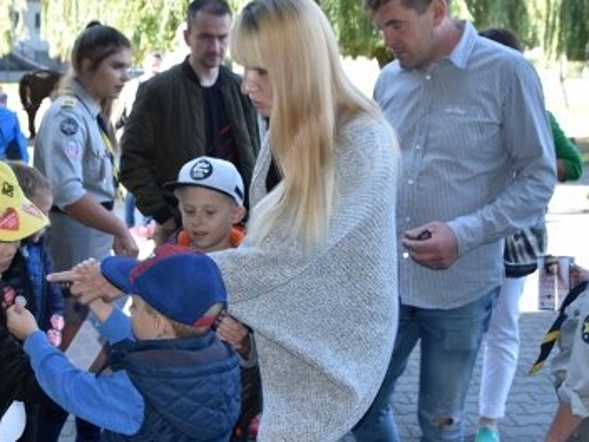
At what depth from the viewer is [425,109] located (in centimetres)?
374

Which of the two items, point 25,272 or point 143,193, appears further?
point 143,193

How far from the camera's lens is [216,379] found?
7.97 feet

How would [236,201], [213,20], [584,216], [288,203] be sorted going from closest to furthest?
[288,203] → [236,201] → [213,20] → [584,216]

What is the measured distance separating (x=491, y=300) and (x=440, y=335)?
24 cm

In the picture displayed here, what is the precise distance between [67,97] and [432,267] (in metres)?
1.95

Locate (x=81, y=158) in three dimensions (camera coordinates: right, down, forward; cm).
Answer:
(-98, -29, 441)

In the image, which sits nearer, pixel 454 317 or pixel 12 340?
pixel 12 340

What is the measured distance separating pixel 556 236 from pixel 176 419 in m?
10.3

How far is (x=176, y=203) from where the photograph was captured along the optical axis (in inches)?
178

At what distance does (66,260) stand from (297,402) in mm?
2184

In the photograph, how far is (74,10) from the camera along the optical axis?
628 inches

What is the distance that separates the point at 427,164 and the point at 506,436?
2.30m

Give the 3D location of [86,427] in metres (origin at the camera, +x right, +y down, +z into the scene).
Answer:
(-1.00, 0.99, 4.62)

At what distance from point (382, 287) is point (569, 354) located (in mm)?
746

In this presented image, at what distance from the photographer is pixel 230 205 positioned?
3276mm

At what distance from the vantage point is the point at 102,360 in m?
2.71

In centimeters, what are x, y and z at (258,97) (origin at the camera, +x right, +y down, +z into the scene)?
(-11, -36, 283)

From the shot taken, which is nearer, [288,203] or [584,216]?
[288,203]

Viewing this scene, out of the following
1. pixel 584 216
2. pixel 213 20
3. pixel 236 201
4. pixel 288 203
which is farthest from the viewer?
pixel 584 216

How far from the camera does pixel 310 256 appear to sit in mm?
2678

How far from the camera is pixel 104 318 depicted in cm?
265

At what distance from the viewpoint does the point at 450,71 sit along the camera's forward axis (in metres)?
3.71
